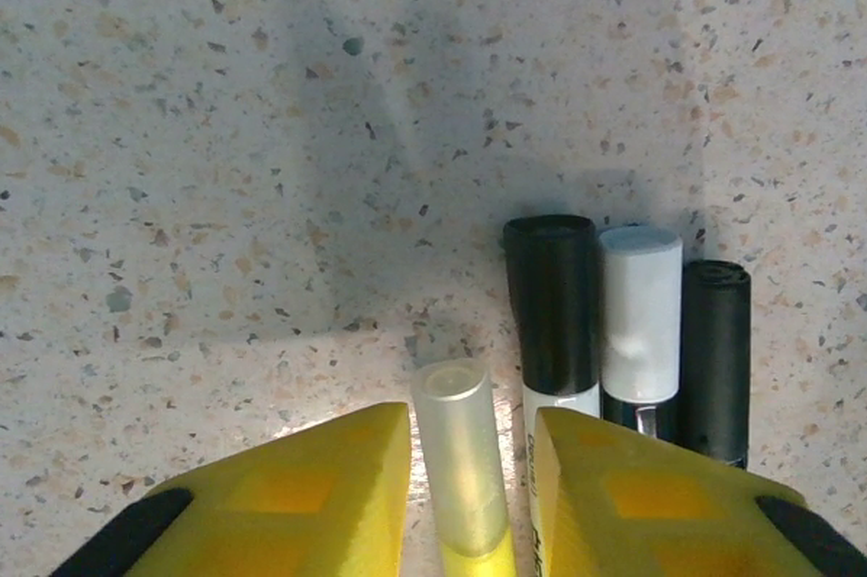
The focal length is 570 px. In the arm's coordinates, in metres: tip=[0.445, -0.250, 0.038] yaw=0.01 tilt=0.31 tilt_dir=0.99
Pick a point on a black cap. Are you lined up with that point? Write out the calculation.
Black cap: at (553, 273)
Going straight down, the gripper lands at: (460, 399)
Offset right in the image ≈ 0.015 m
Offset up in the image ≈ 0.024 m
Image right, in the arm's axes = (cos(yaw), sin(yaw)) = (cos(0.01), sin(0.01)) = (1.000, 0.010)
Image up, in the arm's axes = (-sin(yaw), cos(yaw)) = (-0.010, 1.000)
Move = offset right × image right + offset up × image up = 0.015 × (1.000, 0.010) + 0.024 × (-0.010, 1.000) = (0.015, 0.024) m
New position = tip + move = (0.445, -0.250) + (0.015, 0.024) = (0.460, -0.226) m
Distance to move = √(0.015² + 0.024²) = 0.028 m
Lined up (within 0.02 m)? 0.028 ≥ 0.02, so no
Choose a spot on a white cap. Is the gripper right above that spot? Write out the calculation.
White cap: at (643, 257)
Going straight down, the gripper lands at: (460, 399)
Offset right in the image ≈ 0.031 m
Offset up in the image ≈ 0.027 m
Image right, in the arm's axes = (cos(yaw), sin(yaw)) = (cos(0.01), sin(0.01)) = (1.000, 0.010)
Image up, in the arm's axes = (-sin(yaw), cos(yaw)) = (-0.010, 1.000)
Move = offset right × image right + offset up × image up = 0.031 × (1.000, 0.010) + 0.027 × (-0.010, 1.000) = (0.031, 0.027) m
New position = tip + move = (0.445, -0.250) + (0.031, 0.027) = (0.476, -0.223) m
Distance to move = √(0.031² + 0.027²) = 0.041 m
Lined up (within 0.02 m)? 0.041 ≥ 0.02, so no
